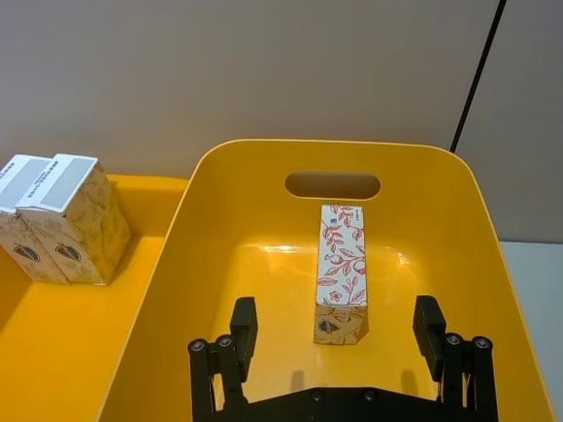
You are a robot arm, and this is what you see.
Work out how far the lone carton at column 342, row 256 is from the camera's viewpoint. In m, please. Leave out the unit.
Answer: 0.291
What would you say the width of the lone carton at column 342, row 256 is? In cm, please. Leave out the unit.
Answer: 3.6
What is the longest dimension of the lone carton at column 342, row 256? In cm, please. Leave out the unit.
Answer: 11.4
